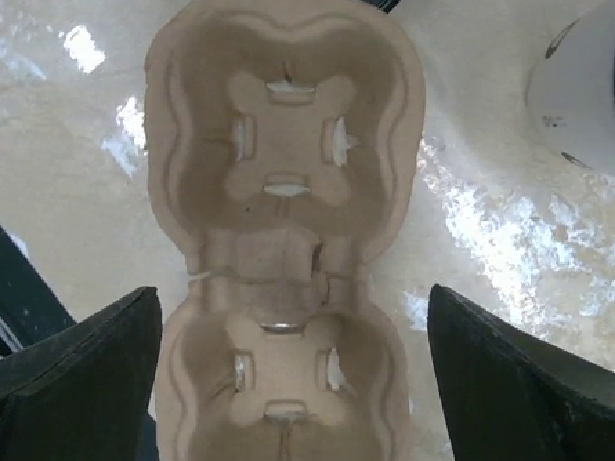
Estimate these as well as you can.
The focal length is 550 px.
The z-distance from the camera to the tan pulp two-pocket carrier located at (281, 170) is 25 centimeters.
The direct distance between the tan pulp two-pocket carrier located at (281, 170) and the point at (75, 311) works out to 12 centimeters.
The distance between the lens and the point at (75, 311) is 26 centimeters.
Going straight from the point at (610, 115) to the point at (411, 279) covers 13 centimeters.
